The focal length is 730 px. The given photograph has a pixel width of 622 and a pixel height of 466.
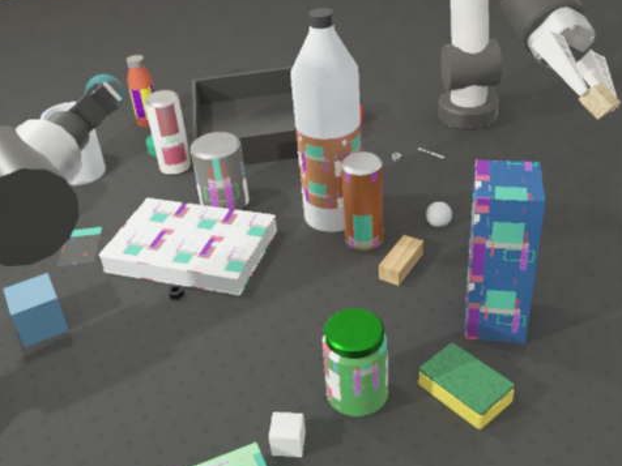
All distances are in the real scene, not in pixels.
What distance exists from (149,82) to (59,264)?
42.6 centimetres

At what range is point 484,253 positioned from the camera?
0.786 meters

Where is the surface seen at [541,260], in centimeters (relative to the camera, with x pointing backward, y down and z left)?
(-97.0, 3.6, -30.5)

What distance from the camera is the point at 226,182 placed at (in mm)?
1063

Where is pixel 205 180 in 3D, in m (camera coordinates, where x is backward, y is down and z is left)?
(-1.063, -0.077, 0.155)

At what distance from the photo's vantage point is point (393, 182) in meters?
1.143

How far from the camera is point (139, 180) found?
47.34 inches

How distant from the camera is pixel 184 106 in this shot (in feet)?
4.620

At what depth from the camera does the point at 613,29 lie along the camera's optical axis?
1542 mm

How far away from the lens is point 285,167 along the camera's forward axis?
3.940 ft

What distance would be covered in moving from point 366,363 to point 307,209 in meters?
0.365

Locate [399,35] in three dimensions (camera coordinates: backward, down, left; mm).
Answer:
(-1603, -437, -196)

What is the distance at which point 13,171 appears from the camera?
53.9cm

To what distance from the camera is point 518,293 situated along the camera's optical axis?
810 millimetres

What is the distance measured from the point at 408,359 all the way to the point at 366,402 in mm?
100

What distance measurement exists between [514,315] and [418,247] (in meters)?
0.185

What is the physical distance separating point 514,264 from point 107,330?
19.85 inches
